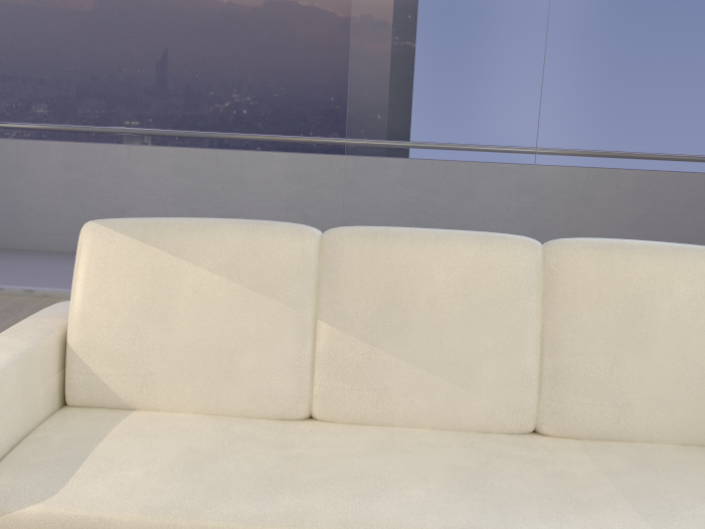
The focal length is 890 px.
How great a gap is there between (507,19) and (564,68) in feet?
1.26

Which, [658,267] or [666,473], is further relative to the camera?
[658,267]

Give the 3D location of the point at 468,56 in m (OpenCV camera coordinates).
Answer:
(0.59, -1.06, 4.61)

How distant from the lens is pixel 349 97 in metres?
4.68

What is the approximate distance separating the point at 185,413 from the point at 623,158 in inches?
125

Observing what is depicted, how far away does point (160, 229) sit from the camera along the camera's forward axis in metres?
2.32

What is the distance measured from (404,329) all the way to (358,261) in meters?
0.21

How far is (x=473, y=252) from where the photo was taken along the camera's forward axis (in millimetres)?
2276

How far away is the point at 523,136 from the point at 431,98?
52cm

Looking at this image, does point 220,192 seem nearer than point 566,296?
No

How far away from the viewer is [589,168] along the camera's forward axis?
4.68 m

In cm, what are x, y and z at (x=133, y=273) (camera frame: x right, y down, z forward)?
(-56, 2, 229)

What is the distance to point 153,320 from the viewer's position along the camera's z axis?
7.41 feet

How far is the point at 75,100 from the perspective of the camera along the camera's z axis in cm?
919

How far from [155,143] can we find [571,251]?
8.10 m

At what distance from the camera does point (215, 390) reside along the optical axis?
2.24 m

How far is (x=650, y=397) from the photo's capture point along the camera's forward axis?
2197 mm

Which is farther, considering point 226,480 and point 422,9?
point 422,9

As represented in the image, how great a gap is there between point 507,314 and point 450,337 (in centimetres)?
16

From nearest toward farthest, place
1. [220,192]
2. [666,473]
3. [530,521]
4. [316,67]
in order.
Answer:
[530,521], [666,473], [220,192], [316,67]

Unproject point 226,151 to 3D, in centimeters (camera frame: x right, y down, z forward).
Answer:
(-82, -74, 587)

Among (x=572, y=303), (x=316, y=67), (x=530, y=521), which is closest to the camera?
(x=530, y=521)

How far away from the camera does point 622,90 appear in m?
4.60
